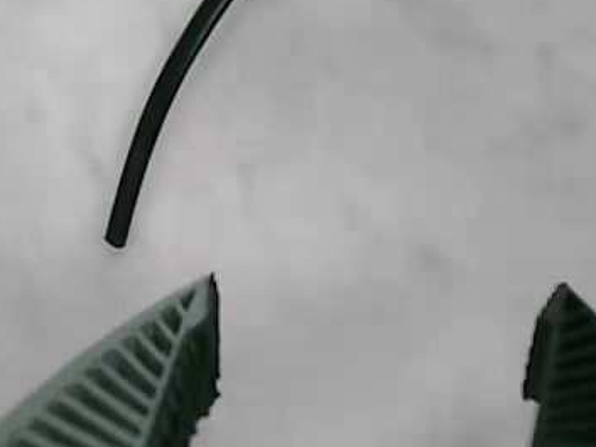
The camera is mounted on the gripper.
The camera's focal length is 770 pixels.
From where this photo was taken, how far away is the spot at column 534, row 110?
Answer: roughly 13.7 centimetres
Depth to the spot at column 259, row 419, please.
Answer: roughly 14.7 centimetres
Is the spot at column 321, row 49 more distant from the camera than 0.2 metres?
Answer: nope
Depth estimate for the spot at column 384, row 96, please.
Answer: roughly 14.0 centimetres
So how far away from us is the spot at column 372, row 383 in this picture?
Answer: roughly 14.4 centimetres
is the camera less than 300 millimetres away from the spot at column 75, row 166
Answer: yep
